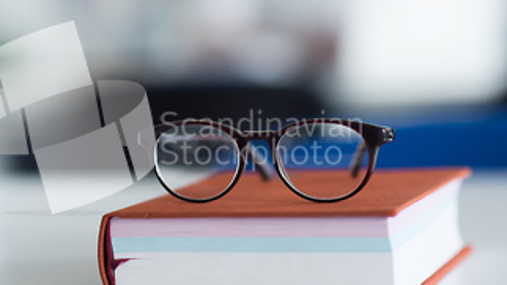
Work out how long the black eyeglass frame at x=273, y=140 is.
0.131 m
